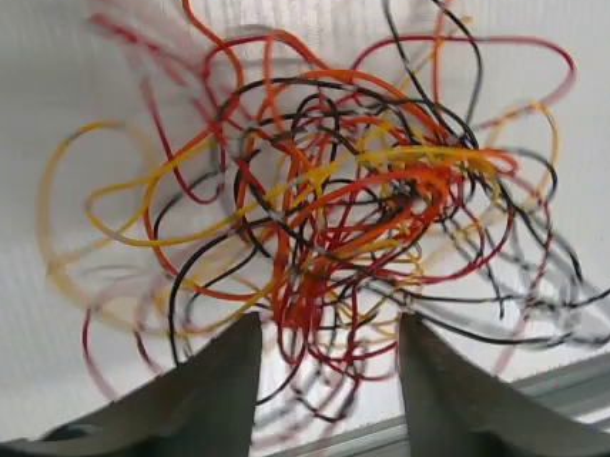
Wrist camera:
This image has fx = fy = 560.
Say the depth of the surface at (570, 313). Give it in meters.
0.264
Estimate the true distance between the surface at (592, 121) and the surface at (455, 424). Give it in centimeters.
18.9
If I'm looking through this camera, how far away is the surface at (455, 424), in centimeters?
7.5
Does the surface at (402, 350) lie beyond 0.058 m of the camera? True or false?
true
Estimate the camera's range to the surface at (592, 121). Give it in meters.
0.223
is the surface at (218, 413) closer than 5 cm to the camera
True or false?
false
